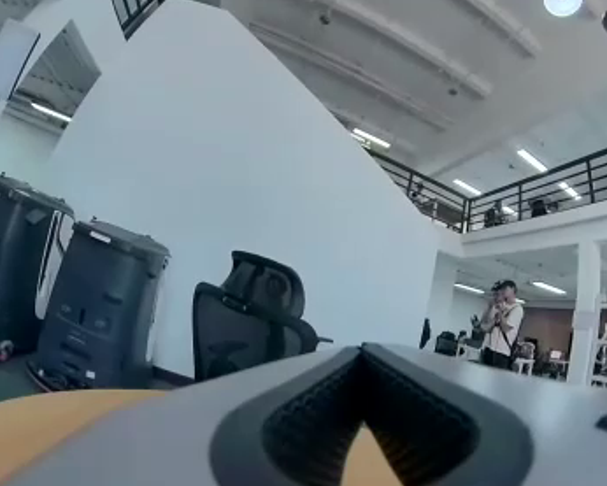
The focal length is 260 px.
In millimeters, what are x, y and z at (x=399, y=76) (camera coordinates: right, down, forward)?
(2331, -4334, 5727)

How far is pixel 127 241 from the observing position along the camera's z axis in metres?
1.508

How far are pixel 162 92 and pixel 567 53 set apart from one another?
274.48 inches

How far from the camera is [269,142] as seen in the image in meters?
2.612

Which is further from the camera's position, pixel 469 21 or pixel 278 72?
pixel 469 21

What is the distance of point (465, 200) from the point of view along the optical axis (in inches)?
221.78

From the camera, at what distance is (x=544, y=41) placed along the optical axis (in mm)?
3135

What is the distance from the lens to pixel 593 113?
10.571 feet

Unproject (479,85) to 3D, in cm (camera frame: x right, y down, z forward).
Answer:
(419.7, -389.0, 485.0)

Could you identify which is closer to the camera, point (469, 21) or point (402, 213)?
point (402, 213)

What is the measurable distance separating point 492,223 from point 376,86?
15.259 feet

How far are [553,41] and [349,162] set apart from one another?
5.518 meters

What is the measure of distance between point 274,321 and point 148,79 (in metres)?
2.855

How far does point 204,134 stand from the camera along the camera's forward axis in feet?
8.043

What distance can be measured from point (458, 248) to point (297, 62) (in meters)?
6.454

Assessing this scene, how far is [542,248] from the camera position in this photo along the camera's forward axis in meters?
3.395

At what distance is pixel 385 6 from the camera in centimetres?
407.4

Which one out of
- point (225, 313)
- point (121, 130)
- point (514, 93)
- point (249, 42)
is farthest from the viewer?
point (514, 93)

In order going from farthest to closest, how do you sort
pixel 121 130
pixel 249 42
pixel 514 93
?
pixel 514 93 > pixel 249 42 > pixel 121 130

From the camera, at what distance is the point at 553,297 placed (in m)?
6.481

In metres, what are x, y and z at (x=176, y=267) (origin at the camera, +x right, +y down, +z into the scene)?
(-1.090, 0.220, 2.267)

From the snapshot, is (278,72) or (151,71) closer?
(151,71)

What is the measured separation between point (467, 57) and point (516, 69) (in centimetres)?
123.0
